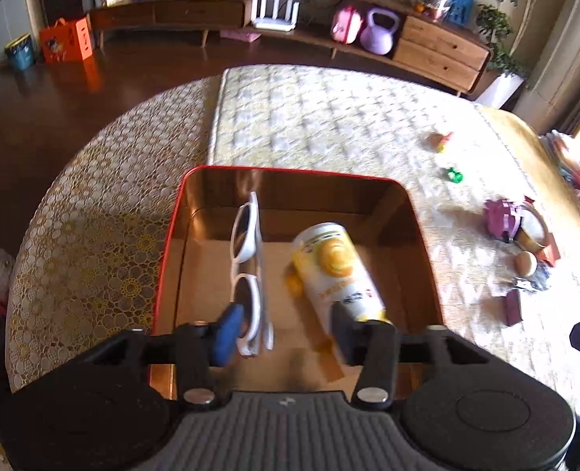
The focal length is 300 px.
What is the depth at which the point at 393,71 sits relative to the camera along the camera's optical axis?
1470 millimetres

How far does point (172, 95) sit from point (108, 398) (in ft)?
1.40

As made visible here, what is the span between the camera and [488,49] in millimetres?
1083

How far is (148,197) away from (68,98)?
1.54 meters

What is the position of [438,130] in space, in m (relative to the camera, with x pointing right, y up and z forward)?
(0.236, 0.167, 0.408)

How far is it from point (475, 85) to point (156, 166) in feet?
5.78

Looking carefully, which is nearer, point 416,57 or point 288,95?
point 288,95

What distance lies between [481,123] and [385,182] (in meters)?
0.41

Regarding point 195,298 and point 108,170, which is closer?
point 195,298

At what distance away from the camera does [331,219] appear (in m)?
0.27

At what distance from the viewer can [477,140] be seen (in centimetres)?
42.2

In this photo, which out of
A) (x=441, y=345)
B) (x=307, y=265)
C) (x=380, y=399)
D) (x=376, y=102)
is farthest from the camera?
(x=376, y=102)

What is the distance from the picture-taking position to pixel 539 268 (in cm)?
27.3

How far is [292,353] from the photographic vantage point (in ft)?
0.69

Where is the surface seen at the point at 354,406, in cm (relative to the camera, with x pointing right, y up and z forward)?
(1.4, -3.8, 5.7)

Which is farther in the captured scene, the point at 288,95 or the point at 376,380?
the point at 288,95

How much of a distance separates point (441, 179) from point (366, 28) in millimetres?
1392

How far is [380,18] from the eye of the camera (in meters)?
1.21

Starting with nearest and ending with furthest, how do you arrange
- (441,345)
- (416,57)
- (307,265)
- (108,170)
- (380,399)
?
(380,399) → (441,345) → (307,265) → (108,170) → (416,57)

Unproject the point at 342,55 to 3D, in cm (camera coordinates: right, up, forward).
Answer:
(32.5, 111.3, 156.7)

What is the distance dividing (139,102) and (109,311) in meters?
1.28

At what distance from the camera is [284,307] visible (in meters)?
0.23

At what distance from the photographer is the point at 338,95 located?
1.328ft
